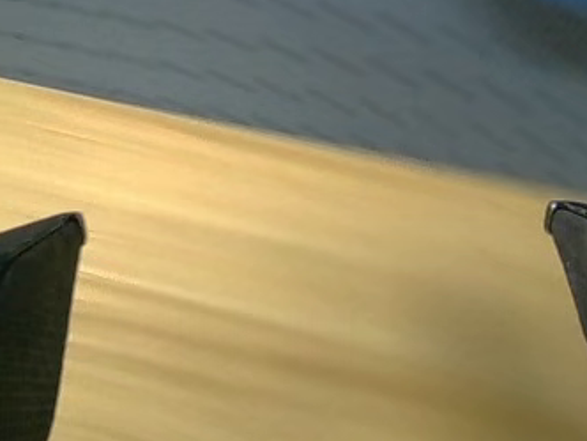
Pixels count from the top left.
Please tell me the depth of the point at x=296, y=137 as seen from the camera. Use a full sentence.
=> The camera is separated from the point at x=296, y=137 by 341 millimeters.
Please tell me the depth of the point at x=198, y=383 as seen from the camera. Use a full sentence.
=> The camera is separated from the point at x=198, y=383 by 258 millimeters.
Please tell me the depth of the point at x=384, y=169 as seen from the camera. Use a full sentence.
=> The camera is separated from the point at x=384, y=169 by 332 millimeters.
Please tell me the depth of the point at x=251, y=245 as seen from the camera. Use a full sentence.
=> The camera is separated from the point at x=251, y=245 by 297 millimeters.
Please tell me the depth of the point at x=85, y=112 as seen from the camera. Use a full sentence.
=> The camera is separated from the point at x=85, y=112 by 327 millimeters.
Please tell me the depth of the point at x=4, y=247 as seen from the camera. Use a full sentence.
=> The camera is separated from the point at x=4, y=247 by 81 millimeters.
